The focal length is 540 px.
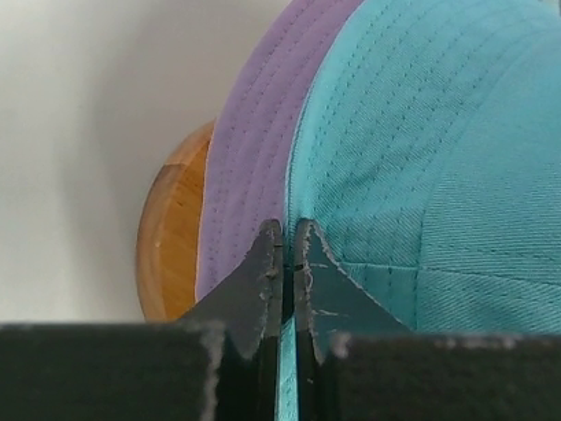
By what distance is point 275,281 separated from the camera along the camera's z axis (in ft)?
0.332

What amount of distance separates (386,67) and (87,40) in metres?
0.147

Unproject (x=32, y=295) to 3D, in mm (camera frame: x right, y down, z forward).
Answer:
(-102, 34, 225)

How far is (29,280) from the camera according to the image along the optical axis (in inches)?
8.82

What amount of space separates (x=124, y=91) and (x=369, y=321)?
0.204 metres

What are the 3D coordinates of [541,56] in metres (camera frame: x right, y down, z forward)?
(0.086, -0.051, 0.171)

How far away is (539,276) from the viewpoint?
0.443 ft

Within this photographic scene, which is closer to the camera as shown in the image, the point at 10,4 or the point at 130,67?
the point at 10,4

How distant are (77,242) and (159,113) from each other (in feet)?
0.240

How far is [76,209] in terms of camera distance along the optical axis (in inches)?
9.32

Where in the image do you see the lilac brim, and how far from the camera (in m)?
[250, 151], 0.164 m

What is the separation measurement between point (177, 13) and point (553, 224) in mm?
210

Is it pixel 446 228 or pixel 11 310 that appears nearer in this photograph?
pixel 446 228

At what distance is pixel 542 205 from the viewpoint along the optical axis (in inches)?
5.56

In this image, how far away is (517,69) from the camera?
0.168m

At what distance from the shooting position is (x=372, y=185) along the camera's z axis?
0.156 m

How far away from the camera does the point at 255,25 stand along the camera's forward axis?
0.305 m

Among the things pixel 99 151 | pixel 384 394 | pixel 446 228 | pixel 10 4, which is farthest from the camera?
pixel 99 151
